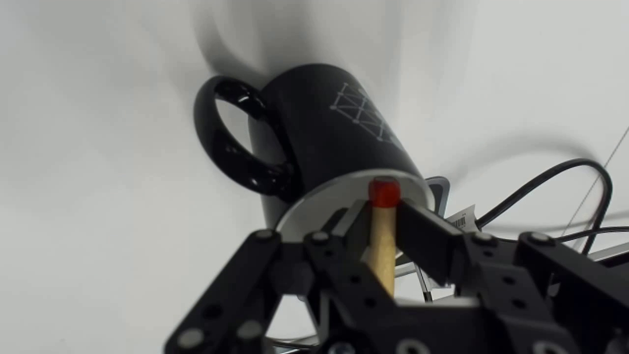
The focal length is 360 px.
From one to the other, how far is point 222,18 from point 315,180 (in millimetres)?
102

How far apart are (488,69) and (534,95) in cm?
5.8

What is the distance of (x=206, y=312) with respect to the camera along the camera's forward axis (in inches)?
3.52

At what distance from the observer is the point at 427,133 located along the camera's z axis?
0.283 m

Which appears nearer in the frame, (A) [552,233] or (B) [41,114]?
(B) [41,114]

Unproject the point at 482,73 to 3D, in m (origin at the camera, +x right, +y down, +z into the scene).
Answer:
(0.119, -0.073, 0.254)

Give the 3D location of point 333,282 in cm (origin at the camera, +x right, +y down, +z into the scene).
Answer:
(0.5, 2.9, 9.8)

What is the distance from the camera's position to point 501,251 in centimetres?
11.9

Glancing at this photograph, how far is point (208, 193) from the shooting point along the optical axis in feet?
0.896

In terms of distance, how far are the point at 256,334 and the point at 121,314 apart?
33.9 centimetres

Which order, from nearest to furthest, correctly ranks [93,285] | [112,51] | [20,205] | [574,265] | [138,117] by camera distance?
[574,265] → [112,51] → [138,117] → [20,205] → [93,285]

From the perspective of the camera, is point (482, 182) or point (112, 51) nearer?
point (112, 51)

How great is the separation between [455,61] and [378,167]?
13.4cm

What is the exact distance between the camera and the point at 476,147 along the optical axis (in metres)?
0.307

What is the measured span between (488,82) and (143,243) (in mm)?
294

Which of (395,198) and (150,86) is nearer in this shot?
(395,198)

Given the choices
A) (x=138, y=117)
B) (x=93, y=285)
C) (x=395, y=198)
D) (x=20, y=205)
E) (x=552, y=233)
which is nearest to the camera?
(x=395, y=198)

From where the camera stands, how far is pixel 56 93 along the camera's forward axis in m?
0.196

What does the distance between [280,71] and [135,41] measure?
7.9 centimetres

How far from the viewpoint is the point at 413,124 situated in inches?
10.70

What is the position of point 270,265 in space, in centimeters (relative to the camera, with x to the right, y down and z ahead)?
(-1.3, 2.7, 10.9)

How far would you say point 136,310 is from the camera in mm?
358

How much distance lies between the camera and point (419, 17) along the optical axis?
214mm
